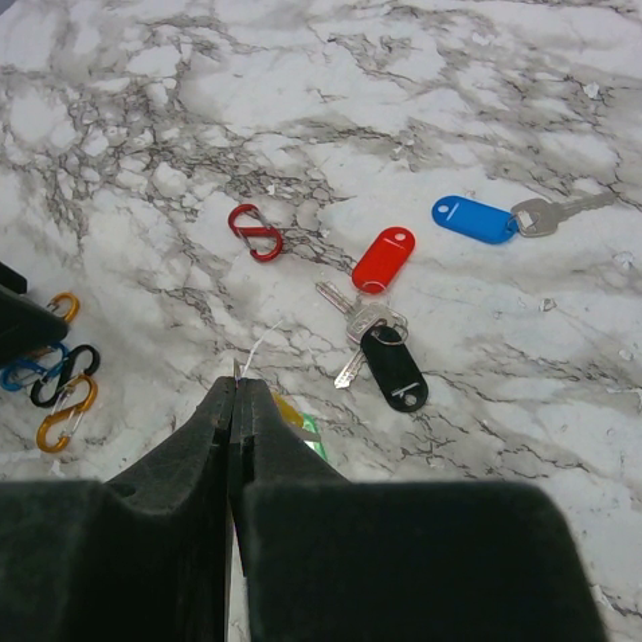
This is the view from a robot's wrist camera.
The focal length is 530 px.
Which side of the red clip seen at (x=243, y=208), right or left, should a spoon go if it must sit between the red clip seen at (x=243, y=208) and the red tag seen at (x=378, y=266) in the picture?

Right

If the picture were rotated 270 degrees clockwise, would the red clip seen at (x=243, y=208) appear above or below the blue key seen at (x=489, y=224)?

Below

Would denying that the blue key seen at (x=489, y=224) is to the left of the red tag seen at (x=378, y=266) be a mistake?

No

